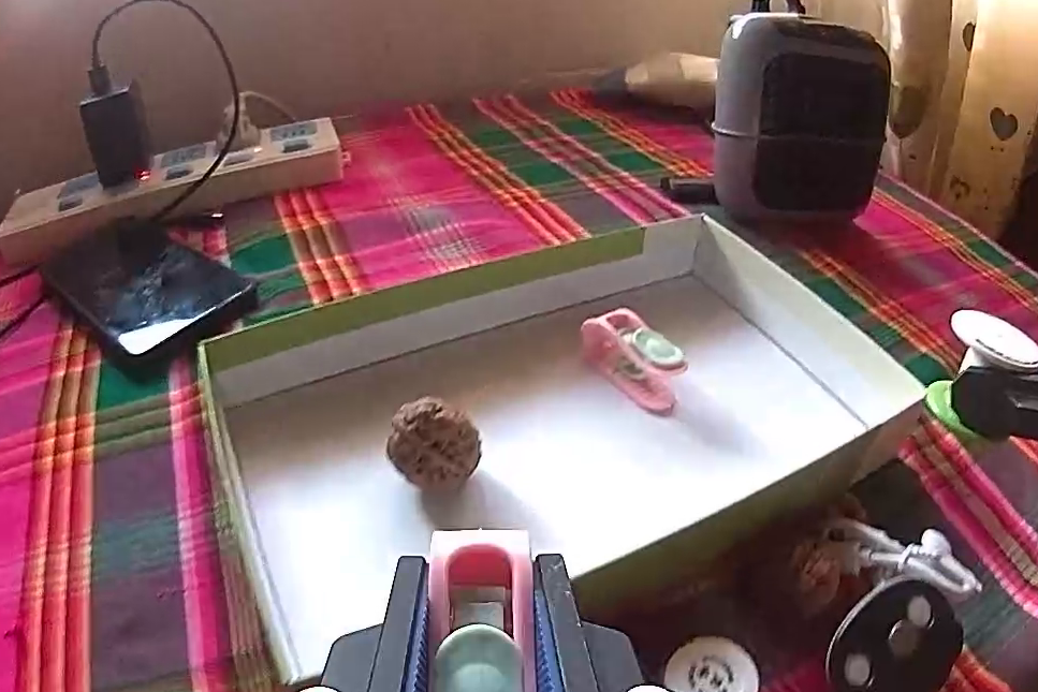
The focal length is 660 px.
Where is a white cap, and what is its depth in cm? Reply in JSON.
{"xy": [706, 671], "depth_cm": 16.0}
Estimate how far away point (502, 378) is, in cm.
27.1
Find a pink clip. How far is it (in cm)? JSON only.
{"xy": [617, 341], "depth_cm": 25.8}
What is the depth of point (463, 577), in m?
0.12
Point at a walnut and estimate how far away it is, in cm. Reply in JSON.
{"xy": [433, 438], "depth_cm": 21.4}
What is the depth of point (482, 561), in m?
0.12
